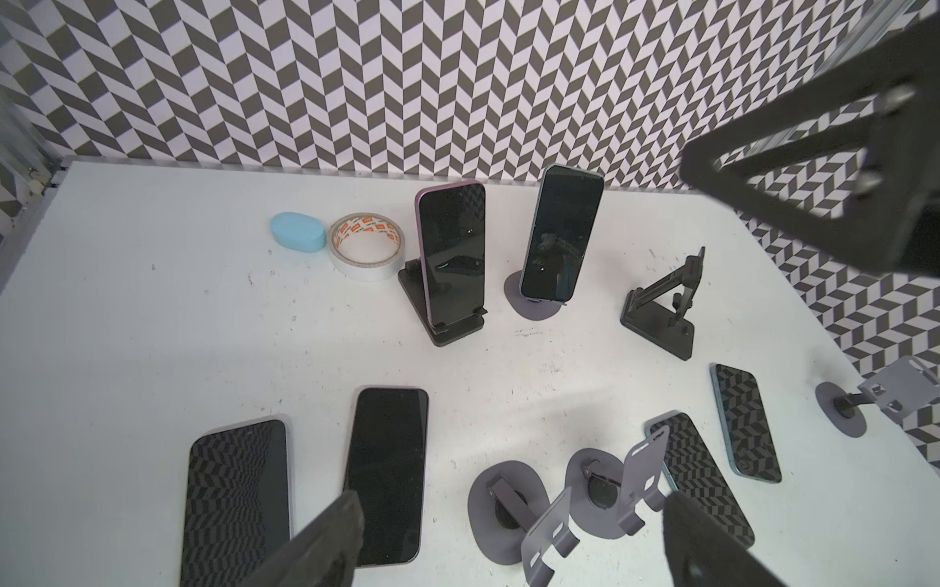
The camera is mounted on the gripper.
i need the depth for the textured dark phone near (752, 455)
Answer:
Around 42.3 centimetres
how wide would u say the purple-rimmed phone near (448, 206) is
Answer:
Around 7.1 centimetres
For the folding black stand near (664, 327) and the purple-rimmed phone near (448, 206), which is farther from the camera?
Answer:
The folding black stand
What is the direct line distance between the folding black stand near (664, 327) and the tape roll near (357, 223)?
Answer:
Around 46.4 centimetres
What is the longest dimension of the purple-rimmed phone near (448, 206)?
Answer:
Around 15.1 centimetres
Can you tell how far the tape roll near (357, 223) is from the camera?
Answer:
Around 44.8 centimetres
